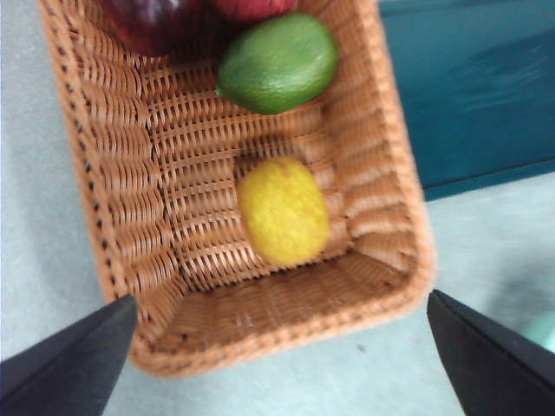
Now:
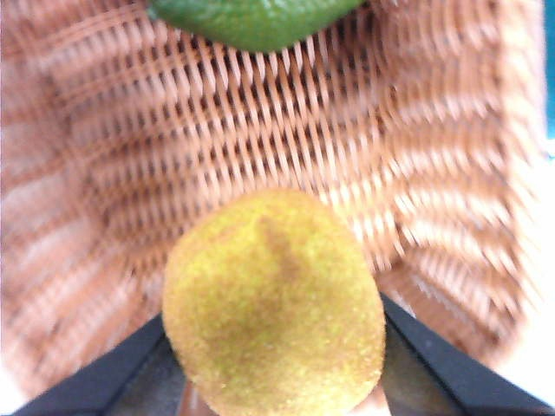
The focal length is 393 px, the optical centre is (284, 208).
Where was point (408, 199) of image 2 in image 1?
[353, 208]
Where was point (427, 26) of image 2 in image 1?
[354, 106]
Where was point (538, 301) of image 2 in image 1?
[424, 247]
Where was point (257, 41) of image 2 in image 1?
[271, 107]
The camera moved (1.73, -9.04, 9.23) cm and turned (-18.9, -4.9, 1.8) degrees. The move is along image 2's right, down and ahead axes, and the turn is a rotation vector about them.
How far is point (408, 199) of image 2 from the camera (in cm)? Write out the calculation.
In image 1: (353, 208)
Lens distortion: small
With the camera's turn undone = (353, 208) rotated by (18.9, 4.9, -1.8) degrees = (392, 69)
Disparity in y = 69 - 199 = -130 px
Pixels from centre = 69 - 208 = -139 px
Depth = (focal length * move down - pixels from centre * move ahead) / disparity = (393 * (-9.04) - (-139) * 9.23) / (-130) = (-3552.72 - (-1282.97)) / (-130) = -2269.75 / (-130) = 17.5 cm
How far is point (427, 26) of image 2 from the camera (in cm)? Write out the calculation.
In image 1: (354, 106)
Lens distortion: small
With the camera's turn undone = (354, 106) rotated by (18.9, 4.9, -1.8) degrees = (398, -59)
Disparity in y = -59 - 26 = -85 px
Pixels from centre = -59 - 208 = -267 px
Depth = (focal length * move down - pixels from centre * move ahead) / disparity = (393 * (-9.04) - (-267) * 9.23) / (-85) = (-3552.72 - (-2464.41)) / (-85) = -1088.31 / (-85) = 12.8 cm
